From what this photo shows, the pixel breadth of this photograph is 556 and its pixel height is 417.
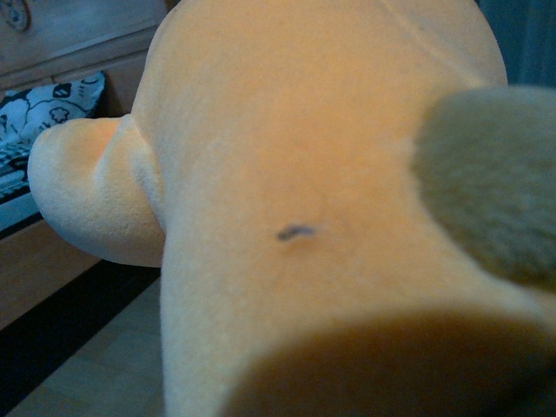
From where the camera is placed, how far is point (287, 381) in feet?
0.213

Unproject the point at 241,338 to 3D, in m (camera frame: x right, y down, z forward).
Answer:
(-0.007, 0.024, 0.067)

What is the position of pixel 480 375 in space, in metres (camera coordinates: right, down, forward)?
(0.038, 0.031, 0.064)

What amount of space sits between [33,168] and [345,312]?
0.380ft

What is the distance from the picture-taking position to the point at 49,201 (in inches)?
4.41

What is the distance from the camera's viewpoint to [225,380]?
6.6cm

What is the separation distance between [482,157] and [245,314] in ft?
0.182

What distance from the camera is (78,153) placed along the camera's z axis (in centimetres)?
11.5

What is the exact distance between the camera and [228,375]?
0.216 feet

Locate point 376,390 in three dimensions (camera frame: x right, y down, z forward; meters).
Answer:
(0.019, 0.034, 0.065)

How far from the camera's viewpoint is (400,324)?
0.198 ft

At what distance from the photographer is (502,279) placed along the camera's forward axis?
60 millimetres

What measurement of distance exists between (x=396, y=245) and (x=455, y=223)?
0.040ft

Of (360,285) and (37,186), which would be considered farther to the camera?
(37,186)

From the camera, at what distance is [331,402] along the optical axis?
6.7cm

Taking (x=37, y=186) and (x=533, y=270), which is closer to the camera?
(x=533, y=270)

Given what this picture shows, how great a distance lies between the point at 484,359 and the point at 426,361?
10mm

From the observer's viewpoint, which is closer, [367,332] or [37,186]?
[367,332]

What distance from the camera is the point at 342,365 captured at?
0.209 ft

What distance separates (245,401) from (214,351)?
1.1 cm

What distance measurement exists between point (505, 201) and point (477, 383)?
35mm
